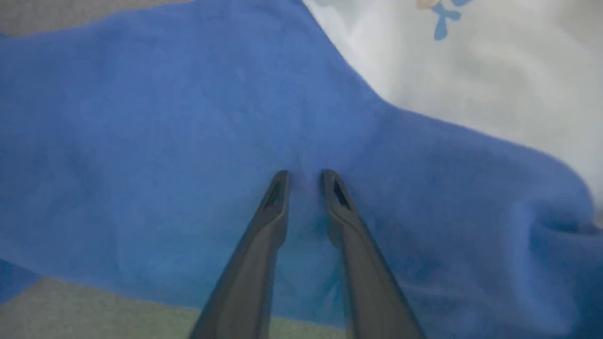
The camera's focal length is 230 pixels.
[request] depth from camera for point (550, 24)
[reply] 10.4 cm
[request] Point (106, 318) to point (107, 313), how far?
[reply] 0.3 cm
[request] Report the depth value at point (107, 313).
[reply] 10.6 cm
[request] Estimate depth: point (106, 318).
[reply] 10.7 cm
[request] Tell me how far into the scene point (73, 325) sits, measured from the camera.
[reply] 10.8 cm
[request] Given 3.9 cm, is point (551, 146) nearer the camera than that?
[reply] no
